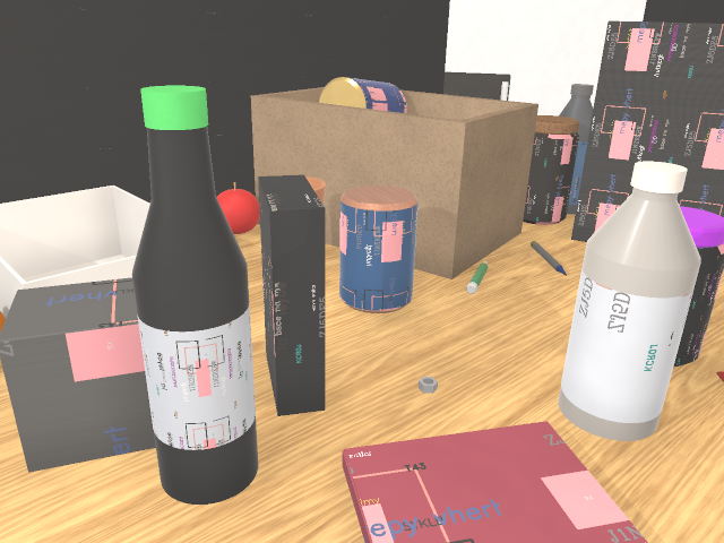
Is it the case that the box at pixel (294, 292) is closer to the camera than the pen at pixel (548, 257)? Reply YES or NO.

YES

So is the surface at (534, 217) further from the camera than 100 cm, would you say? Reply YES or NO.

NO

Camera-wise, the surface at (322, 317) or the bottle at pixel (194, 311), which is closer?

bottle at pixel (194, 311)

